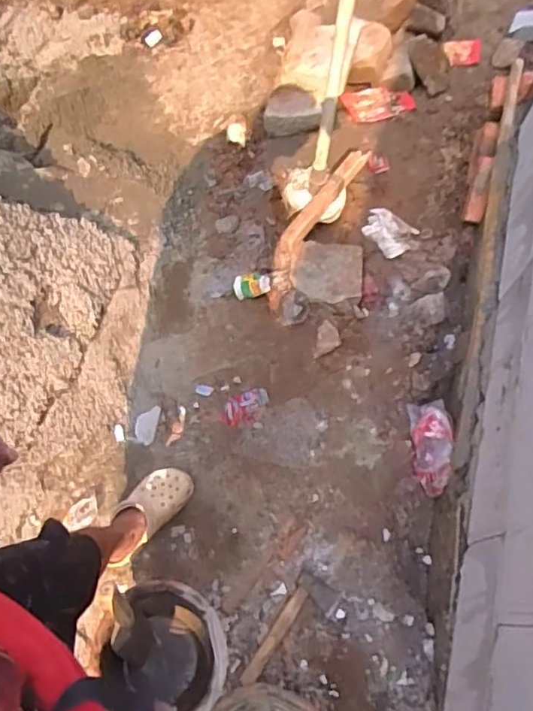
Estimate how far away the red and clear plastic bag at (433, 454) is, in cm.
143.7
